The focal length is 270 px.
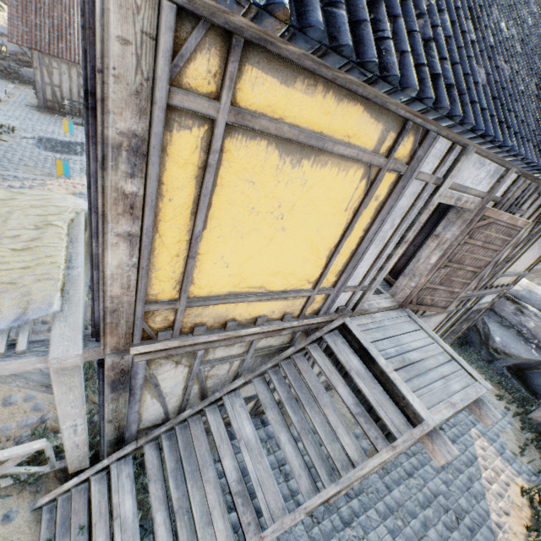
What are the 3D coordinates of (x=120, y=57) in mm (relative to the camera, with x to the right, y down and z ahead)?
(-790, -1120, 1425)

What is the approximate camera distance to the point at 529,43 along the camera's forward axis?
4012 millimetres

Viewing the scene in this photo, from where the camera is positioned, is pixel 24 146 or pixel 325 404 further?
pixel 24 146

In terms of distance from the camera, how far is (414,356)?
4.27 m

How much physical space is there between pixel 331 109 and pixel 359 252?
1.88 m

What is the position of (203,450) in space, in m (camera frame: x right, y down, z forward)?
(-0.93, 2.47, 3.72)

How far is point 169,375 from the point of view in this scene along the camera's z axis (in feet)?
11.2

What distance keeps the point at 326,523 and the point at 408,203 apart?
5.47m

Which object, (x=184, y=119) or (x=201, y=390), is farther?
(x=201, y=390)

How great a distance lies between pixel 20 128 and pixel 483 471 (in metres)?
22.1

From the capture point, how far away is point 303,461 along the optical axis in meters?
3.39

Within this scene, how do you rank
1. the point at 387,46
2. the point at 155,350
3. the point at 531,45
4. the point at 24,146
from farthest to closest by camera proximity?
the point at 24,146 > the point at 531,45 > the point at 155,350 > the point at 387,46

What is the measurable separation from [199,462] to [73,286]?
2.79m

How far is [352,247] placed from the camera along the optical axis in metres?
3.47

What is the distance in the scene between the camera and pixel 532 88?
11.4ft

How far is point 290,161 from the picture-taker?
227 cm

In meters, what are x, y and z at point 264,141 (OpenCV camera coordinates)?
(-0.05, -0.98, 2.06)

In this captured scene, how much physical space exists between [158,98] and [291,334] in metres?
3.40

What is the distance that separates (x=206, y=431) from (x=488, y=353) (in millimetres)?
10642

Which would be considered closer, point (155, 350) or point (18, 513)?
point (155, 350)

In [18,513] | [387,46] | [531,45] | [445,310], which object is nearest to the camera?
[387,46]

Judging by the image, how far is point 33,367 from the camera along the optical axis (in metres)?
2.57

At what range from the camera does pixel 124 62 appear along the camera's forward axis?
144 cm
